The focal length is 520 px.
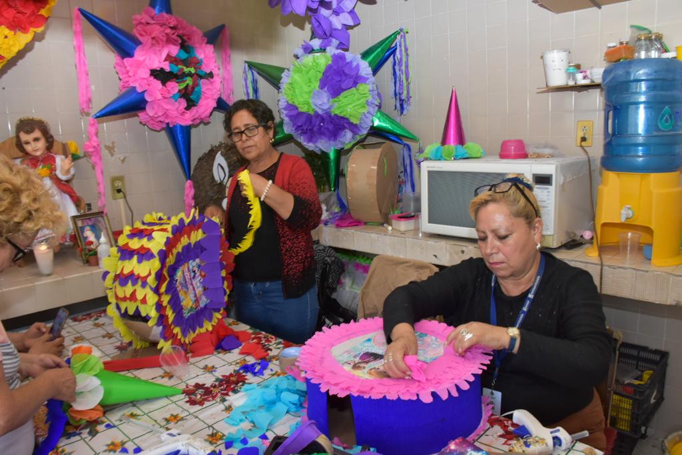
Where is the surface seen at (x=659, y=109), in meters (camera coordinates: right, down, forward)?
(1.39, -0.52, 2.27)

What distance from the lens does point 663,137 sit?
232cm

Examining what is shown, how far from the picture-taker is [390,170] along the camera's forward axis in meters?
3.37

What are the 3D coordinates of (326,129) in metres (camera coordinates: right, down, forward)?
(-0.09, -0.60, 3.18)

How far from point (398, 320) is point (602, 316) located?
1.87 ft

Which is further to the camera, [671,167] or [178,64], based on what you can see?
[178,64]

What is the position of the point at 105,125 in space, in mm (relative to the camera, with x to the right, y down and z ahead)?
(-1454, -629, 3205)

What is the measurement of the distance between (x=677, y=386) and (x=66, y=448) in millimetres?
2887

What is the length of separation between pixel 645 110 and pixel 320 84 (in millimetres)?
1680

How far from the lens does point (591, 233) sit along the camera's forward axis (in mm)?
2635

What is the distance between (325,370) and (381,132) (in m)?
2.34

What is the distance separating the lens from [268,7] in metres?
3.93

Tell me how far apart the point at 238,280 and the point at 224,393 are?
32.4 inches

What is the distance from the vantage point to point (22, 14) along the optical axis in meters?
2.66

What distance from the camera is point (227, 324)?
6.78 feet

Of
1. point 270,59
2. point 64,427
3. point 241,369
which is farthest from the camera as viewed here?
point 270,59

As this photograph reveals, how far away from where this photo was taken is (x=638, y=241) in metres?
2.43

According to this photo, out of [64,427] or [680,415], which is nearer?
[64,427]

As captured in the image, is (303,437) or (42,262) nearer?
(303,437)

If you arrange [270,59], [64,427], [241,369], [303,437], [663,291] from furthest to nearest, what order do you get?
[270,59] → [663,291] → [241,369] → [64,427] → [303,437]

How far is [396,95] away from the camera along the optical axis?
3582mm

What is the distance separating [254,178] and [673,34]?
2.13m

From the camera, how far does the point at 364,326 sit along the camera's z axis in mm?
1617
